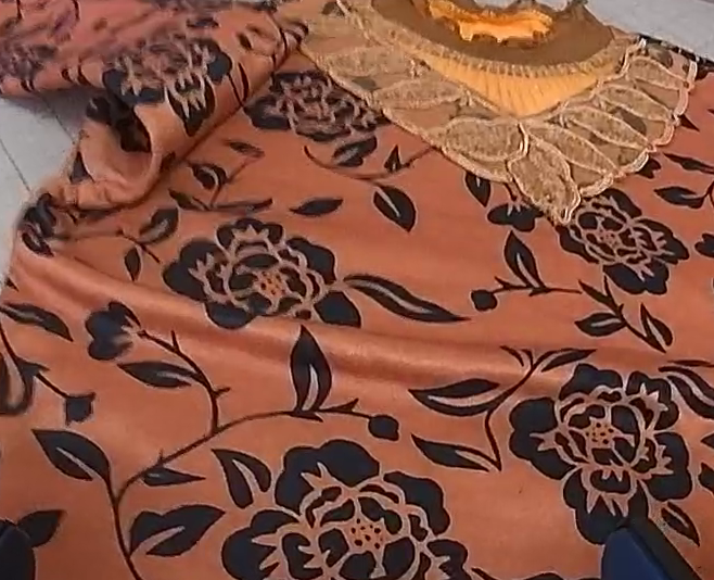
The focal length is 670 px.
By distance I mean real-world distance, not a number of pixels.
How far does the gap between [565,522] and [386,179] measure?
18.2cm

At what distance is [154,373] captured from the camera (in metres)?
0.23

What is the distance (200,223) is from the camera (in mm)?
285

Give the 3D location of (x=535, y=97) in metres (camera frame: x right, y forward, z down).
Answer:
(0.110, 0.390, -0.119)

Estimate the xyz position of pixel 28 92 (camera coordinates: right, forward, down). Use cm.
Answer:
(-18.0, 32.9, -11.3)

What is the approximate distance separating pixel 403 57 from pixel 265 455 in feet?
0.90

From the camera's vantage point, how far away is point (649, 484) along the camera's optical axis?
8.87 inches

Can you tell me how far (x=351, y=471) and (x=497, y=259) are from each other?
0.415 ft

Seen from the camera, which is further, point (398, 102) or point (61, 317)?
point (398, 102)

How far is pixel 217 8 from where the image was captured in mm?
357

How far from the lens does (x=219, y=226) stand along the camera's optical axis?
11.18 inches

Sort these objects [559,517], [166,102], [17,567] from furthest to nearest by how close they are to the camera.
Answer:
[166,102]
[559,517]
[17,567]

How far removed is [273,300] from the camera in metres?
0.26

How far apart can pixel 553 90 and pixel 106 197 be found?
276mm

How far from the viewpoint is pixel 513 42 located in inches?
16.48

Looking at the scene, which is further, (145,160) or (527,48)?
(527,48)

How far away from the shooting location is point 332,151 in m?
0.33

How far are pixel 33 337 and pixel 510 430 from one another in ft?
0.59

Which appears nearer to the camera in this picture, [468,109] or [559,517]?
[559,517]

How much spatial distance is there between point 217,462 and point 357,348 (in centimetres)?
6.8

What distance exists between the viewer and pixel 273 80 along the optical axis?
0.37 m

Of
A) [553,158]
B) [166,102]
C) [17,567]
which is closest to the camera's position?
[17,567]

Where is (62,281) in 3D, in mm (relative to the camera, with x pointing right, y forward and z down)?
(-116, 246, -4)
